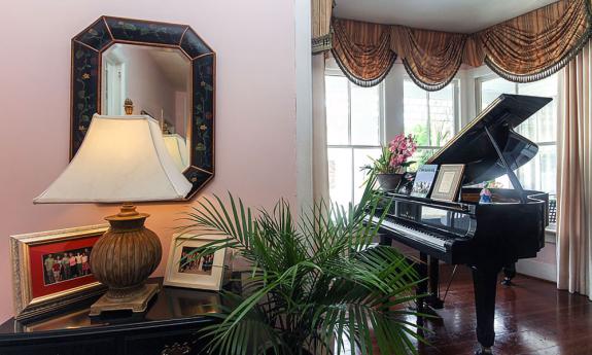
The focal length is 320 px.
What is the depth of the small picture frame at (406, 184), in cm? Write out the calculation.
Edges: (409, 171), (403, 194)
Physical size ≈ 21.3 cm
Size in pixels = sqrt((409 - 403)^2 + (194 - 171)^2) = 24 px
Depth = focal length * physical size / size in pixels = 320 * 21.3 / 24 = 284.0 cm
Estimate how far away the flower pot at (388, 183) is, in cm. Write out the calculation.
Edges: (376, 176), (403, 176)
Physical size ≈ 24.9 cm
Size in pixels = 403 - 376 = 27 px
Depth = focal length * physical size / size in pixels = 320 * 24.9 / 27 = 295.1 cm
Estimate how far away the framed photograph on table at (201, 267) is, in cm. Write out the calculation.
Edges: (167, 262), (224, 262)
Physical size ≈ 22.4 cm
Size in pixels = 224 - 167 = 57 px
Depth = focal length * physical size / size in pixels = 320 * 22.4 / 57 = 125.8 cm
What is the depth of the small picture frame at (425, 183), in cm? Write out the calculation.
Edges: (429, 164), (419, 197)
Physical size ≈ 27.8 cm
Size in pixels = sqrt((429 - 419)^2 + (197 - 164)^2) = 34 px
Depth = focal length * physical size / size in pixels = 320 * 27.8 / 34 = 261.6 cm
